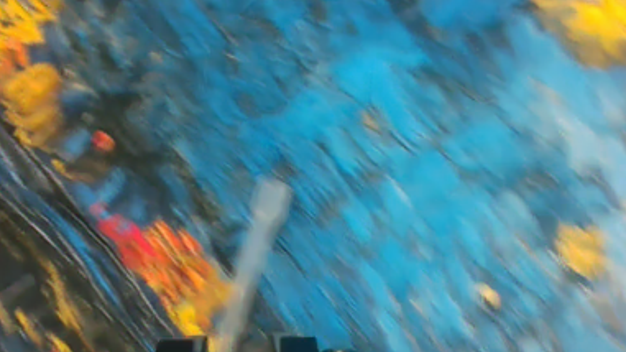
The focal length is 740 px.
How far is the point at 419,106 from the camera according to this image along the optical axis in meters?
0.346

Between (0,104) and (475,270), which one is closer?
(0,104)

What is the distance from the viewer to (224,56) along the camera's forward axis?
337 mm

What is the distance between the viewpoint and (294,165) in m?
0.348

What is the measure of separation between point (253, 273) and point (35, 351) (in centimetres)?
11.4

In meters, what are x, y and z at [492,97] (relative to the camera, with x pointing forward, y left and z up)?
(0.347, -0.081, 0.036)

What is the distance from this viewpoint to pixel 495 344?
368 mm

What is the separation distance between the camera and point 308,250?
1.166ft

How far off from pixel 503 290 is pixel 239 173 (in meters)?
0.136

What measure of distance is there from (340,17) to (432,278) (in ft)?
0.428

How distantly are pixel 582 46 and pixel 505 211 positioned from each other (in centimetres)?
8.2

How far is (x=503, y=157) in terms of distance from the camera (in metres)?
0.352

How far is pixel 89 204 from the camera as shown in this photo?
345 mm

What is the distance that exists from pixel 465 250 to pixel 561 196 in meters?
0.050

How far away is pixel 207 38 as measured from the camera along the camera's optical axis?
0.335m

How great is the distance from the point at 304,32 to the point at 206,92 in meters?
0.053

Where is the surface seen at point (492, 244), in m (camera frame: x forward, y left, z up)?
(0.359, -0.083, -0.032)

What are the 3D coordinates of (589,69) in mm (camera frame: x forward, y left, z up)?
(346, -124, 48)

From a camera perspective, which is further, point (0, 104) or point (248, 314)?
point (248, 314)

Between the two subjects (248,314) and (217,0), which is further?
(248,314)

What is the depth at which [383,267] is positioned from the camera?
1.176ft
